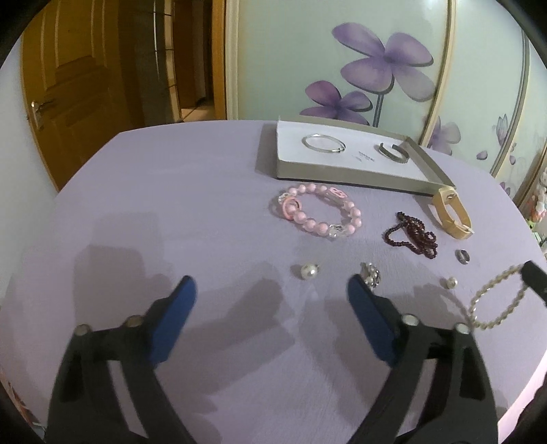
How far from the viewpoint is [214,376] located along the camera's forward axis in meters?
0.111

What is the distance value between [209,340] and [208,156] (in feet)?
0.834

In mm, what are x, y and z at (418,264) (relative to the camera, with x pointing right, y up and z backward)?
(153, -43, -179)

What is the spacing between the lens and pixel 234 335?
0.439ft

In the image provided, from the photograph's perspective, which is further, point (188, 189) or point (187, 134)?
point (187, 134)

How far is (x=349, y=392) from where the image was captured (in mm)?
104

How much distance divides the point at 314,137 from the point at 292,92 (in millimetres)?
421

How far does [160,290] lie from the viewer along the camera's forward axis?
15.2cm

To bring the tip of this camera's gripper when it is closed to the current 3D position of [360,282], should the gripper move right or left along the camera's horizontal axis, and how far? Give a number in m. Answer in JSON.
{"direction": "right", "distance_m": 0.046}

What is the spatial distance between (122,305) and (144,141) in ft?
1.122

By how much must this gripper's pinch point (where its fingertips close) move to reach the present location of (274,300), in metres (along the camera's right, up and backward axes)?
(0.001, -0.025, -0.024)

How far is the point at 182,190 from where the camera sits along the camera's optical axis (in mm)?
240

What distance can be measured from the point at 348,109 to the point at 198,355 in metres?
0.830

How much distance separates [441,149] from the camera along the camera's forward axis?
0.764 meters

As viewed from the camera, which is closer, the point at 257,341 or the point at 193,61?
the point at 257,341

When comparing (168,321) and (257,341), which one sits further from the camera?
(257,341)

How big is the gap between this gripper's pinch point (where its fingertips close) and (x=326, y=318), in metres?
0.058

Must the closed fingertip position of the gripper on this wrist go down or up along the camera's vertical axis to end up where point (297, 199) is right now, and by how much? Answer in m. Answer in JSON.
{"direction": "up", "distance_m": 0.060}

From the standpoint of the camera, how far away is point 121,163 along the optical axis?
291mm

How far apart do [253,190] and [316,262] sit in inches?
4.54

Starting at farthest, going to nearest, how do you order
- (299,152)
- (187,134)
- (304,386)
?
(187,134)
(299,152)
(304,386)

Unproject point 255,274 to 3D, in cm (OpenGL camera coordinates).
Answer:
(-1.4, -4.2, -17.0)

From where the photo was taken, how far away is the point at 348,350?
4.99 inches

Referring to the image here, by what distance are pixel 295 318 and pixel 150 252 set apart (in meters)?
0.145

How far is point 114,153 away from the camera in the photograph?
32.0 cm

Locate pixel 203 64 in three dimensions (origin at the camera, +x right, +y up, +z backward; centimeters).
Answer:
(-113.2, 261.2, -257.6)

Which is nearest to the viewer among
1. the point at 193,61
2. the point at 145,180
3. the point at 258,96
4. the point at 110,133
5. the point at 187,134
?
the point at 145,180
